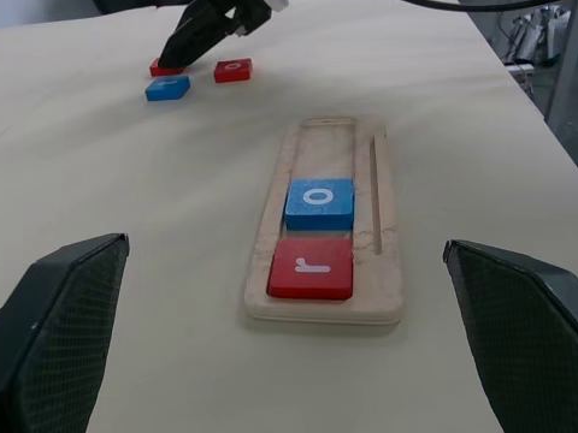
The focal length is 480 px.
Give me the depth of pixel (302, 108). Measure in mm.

That's 332 mm.

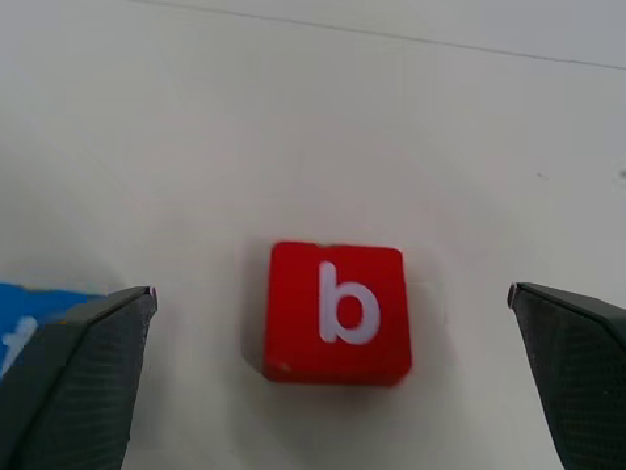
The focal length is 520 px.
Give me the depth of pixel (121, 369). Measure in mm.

That's 83 mm.

